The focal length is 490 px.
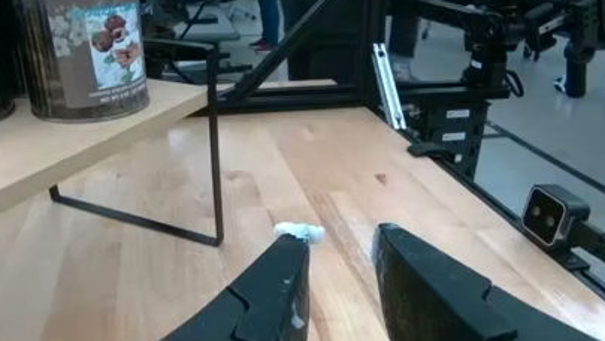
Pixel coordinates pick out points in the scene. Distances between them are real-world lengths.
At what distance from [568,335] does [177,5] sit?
53.5 cm

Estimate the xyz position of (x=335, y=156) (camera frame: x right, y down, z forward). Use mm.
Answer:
(42, -19, 633)

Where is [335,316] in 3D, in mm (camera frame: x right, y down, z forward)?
(24, 108, 362)

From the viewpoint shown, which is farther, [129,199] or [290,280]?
[129,199]

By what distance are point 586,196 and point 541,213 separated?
2.210m

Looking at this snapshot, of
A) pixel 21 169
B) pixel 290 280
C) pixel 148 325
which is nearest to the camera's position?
pixel 290 280

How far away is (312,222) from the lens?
0.483m

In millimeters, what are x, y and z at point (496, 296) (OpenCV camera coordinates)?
(28, 18, 71)

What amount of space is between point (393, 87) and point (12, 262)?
575mm

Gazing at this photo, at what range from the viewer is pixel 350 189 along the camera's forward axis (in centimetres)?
54.9

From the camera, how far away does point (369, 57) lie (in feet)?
2.643

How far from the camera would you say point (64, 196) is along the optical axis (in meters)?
0.516

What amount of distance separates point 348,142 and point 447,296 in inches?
24.07

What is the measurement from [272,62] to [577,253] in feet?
1.639

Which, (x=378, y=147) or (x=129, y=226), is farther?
(x=378, y=147)

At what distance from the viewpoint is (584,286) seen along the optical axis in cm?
40.3

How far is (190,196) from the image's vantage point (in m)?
0.524

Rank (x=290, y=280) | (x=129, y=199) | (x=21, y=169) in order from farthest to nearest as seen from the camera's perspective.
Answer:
(x=129, y=199)
(x=21, y=169)
(x=290, y=280)

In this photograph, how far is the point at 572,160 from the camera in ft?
8.913

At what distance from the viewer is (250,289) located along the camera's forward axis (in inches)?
2.92

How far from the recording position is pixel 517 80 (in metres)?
0.902

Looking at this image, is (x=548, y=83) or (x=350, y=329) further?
(x=548, y=83)

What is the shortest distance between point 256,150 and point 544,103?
11.610 ft
